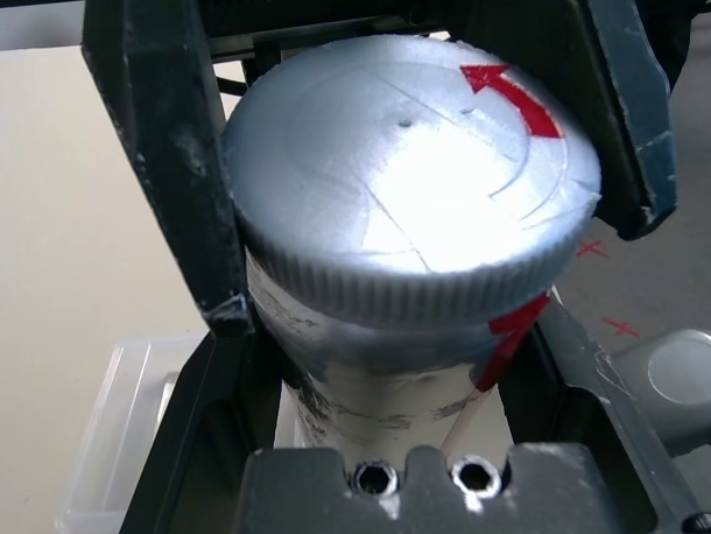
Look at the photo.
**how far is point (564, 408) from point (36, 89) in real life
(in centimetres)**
63.4cm

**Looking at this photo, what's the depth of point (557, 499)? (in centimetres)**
6.3cm

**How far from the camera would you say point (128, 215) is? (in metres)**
0.376m

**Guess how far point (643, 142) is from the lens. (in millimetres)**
74mm

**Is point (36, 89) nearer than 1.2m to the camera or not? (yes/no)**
yes

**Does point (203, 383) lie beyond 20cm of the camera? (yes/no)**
no

